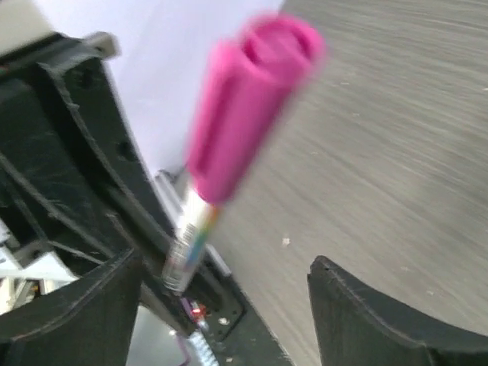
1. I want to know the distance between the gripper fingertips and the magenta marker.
~0.095 m
